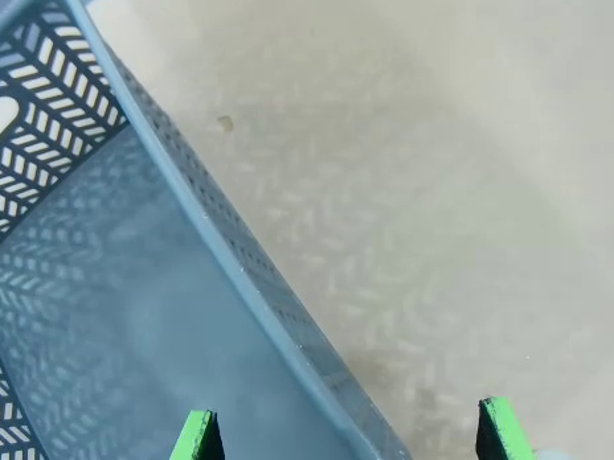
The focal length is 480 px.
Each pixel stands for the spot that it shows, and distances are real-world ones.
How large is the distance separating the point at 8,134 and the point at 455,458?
29.5 cm

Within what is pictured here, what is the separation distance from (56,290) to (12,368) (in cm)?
6.5

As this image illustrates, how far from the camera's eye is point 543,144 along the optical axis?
0.25 m

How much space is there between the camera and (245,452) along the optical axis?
0.24 metres

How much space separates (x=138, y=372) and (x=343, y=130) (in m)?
0.18

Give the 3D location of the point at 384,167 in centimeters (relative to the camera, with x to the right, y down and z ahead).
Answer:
(4.2, -3.4, 25.9)

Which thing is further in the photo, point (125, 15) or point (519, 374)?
point (125, 15)

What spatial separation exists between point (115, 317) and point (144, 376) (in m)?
0.04

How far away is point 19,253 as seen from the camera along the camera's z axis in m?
0.28

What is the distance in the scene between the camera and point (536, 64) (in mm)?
256

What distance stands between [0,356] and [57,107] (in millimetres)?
168

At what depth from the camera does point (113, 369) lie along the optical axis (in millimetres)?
256

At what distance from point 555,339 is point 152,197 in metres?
0.24

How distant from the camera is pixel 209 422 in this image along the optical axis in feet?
0.40

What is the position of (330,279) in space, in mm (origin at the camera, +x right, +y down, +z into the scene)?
(12, 26, 252)

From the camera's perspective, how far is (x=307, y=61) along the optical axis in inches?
10.98

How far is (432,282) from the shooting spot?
24.4 cm

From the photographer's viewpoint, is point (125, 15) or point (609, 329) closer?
point (609, 329)

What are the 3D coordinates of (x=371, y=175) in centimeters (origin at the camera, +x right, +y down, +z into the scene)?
(3.5, -3.0, 26.0)

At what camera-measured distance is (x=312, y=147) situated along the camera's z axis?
0.27 meters
